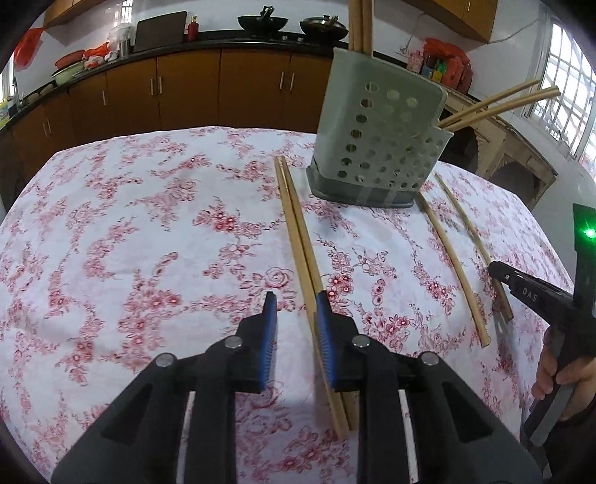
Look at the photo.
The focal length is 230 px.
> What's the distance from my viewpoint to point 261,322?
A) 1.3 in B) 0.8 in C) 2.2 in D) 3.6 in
D
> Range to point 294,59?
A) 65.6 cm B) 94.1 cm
B
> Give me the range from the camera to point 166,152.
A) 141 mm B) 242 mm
B
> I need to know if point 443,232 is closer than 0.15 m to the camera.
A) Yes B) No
B
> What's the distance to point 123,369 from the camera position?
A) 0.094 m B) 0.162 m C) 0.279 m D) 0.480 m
A
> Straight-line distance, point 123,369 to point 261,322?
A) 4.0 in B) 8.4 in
A
